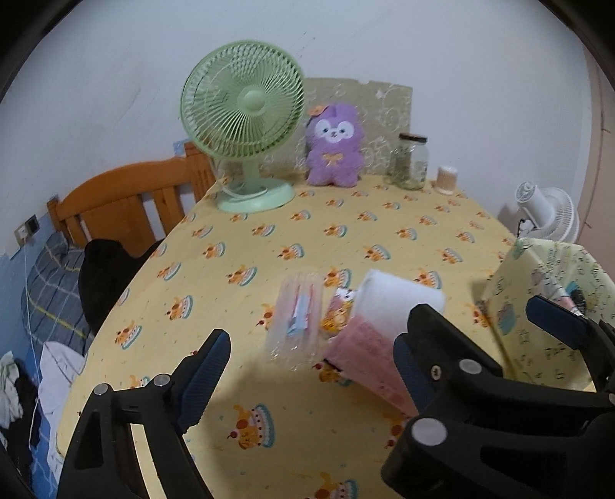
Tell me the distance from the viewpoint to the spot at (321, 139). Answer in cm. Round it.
About 49 centimetres.
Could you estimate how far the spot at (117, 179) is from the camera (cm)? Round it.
About 56 centimetres.
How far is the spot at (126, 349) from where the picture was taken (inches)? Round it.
About 8 inches.
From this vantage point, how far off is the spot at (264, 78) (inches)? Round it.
About 11 inches.
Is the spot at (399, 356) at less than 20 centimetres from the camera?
Yes.
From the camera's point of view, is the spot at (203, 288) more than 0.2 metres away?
Yes.
